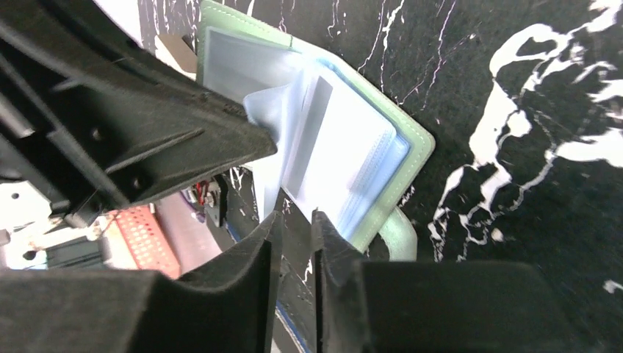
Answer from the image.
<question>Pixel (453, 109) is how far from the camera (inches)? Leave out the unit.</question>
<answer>5.0</answer>
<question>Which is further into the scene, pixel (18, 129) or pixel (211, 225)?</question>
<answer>pixel (211, 225)</answer>
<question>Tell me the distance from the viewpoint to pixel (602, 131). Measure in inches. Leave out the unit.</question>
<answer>3.6</answer>
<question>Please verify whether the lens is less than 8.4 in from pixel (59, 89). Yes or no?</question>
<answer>yes</answer>
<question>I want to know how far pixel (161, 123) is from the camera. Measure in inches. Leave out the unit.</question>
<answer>5.7</answer>
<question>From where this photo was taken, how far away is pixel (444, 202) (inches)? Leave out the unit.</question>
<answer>5.5</answer>
